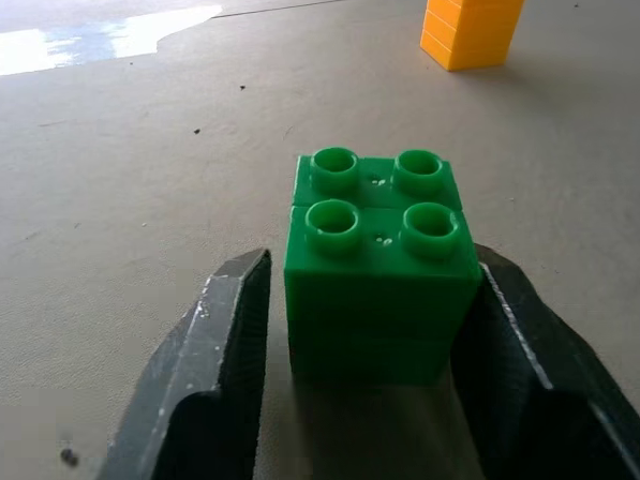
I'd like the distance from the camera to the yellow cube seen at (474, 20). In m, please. Its depth is about 0.187 m.
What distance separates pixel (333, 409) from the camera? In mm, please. Approximately 86 mm.
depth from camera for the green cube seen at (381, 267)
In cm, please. 7.3 cm, roughly.
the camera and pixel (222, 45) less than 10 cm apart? no
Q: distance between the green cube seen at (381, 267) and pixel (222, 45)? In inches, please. About 7.5 in, straight-line.
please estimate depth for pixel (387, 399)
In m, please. It's roughly 0.088 m from the lens.
